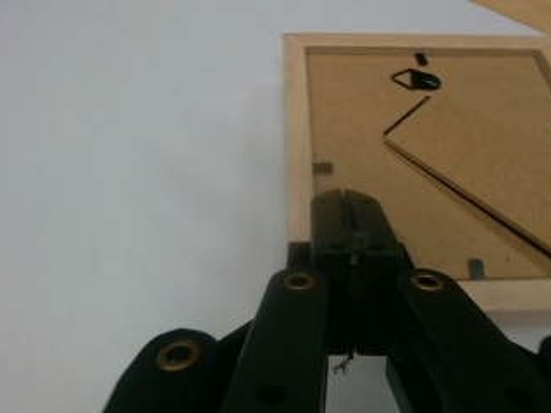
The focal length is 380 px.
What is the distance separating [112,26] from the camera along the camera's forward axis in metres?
0.21

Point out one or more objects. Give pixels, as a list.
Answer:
- hanging ring (415, 80)

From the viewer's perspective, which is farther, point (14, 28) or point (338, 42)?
point (14, 28)

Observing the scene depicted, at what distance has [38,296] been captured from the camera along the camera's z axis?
13.5cm

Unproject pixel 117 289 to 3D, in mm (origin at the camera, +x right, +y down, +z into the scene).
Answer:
(-55, 29, 136)

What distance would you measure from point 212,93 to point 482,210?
132 millimetres

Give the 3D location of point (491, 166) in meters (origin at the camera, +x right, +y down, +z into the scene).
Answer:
(0.093, -0.017, 0.153)

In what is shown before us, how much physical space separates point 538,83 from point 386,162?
0.10 metres

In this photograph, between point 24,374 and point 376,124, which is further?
point 376,124

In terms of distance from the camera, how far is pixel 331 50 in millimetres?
186

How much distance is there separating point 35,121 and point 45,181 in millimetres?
36

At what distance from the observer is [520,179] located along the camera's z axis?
14.8 centimetres

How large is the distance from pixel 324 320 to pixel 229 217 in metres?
0.09

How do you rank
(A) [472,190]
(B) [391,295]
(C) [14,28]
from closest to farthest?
(B) [391,295], (A) [472,190], (C) [14,28]

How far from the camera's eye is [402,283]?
2.79 inches

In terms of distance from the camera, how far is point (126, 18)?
214 mm

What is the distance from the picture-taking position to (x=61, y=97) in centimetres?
18.4

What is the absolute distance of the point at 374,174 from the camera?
0.15 meters
